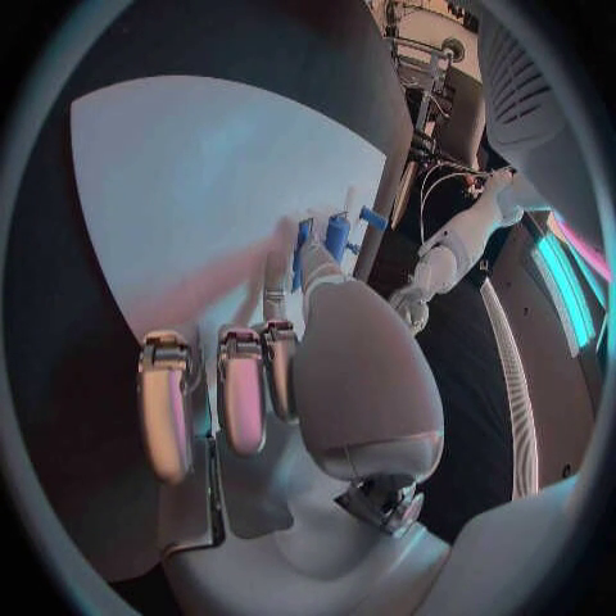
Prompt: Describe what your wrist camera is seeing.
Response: A robotic hand reaches over a pale surface with a few small blue objects on it, while a light-coloured robot arm and some cluttered equipment are visible off to the right.

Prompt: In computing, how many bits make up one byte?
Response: Eight bits

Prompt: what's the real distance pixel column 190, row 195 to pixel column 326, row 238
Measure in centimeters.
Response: Straight line: 11.9 cm.

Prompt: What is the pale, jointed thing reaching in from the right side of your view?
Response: It is a robot arm with a hand at its end.

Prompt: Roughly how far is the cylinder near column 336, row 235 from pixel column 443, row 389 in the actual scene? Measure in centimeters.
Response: Estimated: 105.7 cm.

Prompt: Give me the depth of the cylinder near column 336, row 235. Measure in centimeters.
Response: Estimated at 15.1 cm.

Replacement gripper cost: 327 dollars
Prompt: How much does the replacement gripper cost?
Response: The replacement gripper costs 327 dollars.

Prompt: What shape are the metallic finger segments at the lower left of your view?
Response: Elongated with rounded ends

